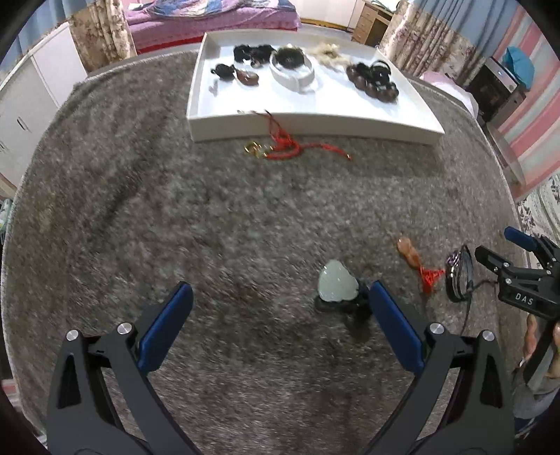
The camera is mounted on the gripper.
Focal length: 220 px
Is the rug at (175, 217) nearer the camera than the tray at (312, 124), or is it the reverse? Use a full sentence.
Checking the rug at (175, 217) against the tray at (312, 124), the one with less depth is the rug.
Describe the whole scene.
A white tray holding several small corded ornaments sits on a mottled grey-brown surface, with more ornaments lying outside it. Black gripper fingers with blue tips reach in from the bottom, and another black and blue gripper is visible at the right. Fabrics and furniture are partly visible around the edges.
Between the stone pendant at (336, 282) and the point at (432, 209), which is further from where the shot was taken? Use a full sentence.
Of the point at (432, 209) and the stone pendant at (336, 282), the camera is farther from the point at (432, 209).
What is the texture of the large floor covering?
Mottled and fuzzy
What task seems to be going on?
The robot seems to be sorting small corded ornaments into a white tray.
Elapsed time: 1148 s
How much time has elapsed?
The elapsed time is 1148 s.
